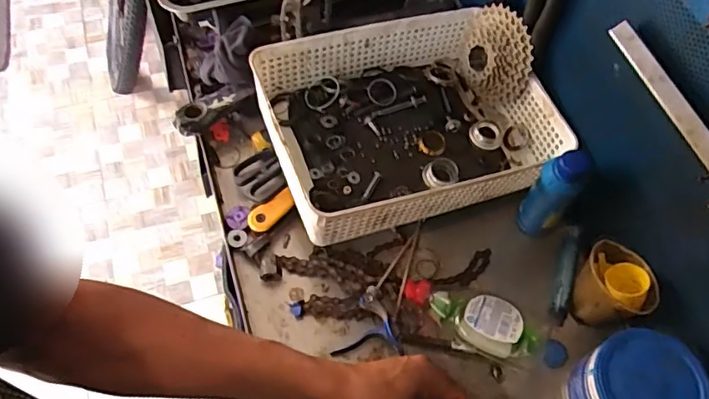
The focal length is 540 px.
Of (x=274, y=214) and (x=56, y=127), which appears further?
(x=56, y=127)

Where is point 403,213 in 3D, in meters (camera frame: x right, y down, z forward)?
(0.054, 0.015, 0.592)

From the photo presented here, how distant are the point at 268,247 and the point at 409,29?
1.093ft

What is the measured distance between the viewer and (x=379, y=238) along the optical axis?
2.169 feet

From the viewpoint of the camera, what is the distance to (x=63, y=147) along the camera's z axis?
1.683 meters

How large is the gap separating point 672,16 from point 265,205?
45.7cm

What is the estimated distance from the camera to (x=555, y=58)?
62.8cm

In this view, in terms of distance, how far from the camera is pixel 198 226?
5.224 feet

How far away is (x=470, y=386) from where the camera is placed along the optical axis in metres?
0.589

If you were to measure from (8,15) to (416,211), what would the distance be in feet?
6.360

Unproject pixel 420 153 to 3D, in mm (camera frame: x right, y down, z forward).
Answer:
(83, -58, 673)

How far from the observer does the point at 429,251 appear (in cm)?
66.8

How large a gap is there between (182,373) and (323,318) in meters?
0.223

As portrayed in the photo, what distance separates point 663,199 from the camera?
0.562 m

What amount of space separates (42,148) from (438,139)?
57.96 inches

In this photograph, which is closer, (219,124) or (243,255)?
(243,255)

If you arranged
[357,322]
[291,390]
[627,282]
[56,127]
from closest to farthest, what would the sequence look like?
1. [291,390]
2. [627,282]
3. [357,322]
4. [56,127]

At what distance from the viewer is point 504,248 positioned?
679 millimetres

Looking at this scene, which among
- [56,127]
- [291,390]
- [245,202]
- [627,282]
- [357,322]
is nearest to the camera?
[291,390]

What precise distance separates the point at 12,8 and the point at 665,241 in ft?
6.994

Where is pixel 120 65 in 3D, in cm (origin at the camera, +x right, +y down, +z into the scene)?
(-74.2, -42.4, 170.4)

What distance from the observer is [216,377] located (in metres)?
0.428

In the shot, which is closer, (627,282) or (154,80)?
(627,282)
